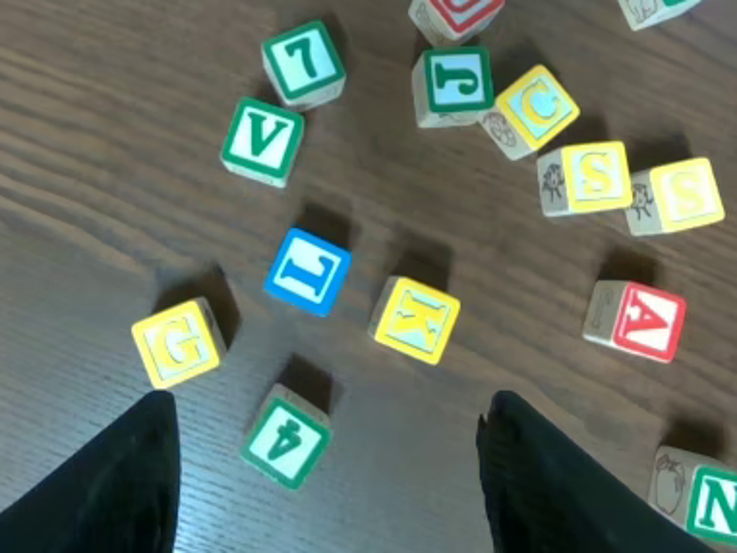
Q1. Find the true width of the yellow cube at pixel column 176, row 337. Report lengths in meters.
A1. I'd put it at 0.034 meters.

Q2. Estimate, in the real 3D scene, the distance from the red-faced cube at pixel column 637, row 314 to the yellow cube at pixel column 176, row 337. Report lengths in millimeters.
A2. Looks like 202 millimeters.

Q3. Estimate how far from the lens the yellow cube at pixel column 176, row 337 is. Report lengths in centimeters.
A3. It's roughly 26.6 centimeters from the lens.

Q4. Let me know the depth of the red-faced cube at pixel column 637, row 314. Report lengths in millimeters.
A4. I'd say 277 millimeters.

